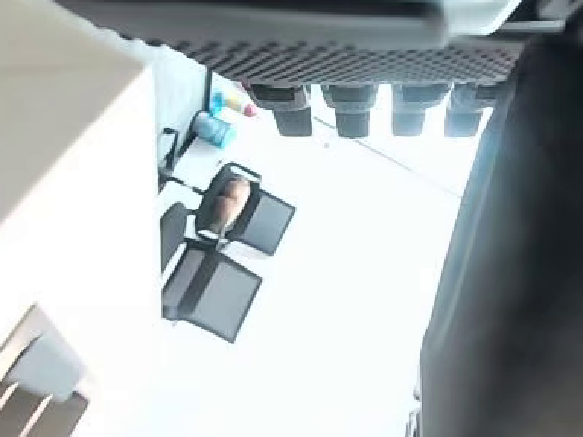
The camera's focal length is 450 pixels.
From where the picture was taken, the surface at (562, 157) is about 4 centimeters away.
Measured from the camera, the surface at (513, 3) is 5 centimeters away.
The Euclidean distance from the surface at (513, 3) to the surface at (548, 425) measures 5 centimeters.
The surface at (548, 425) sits 5 centimeters from the camera.
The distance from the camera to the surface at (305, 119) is 15 centimeters.
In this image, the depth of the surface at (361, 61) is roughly 7 centimeters.
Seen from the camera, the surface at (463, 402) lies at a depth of 5 centimeters.
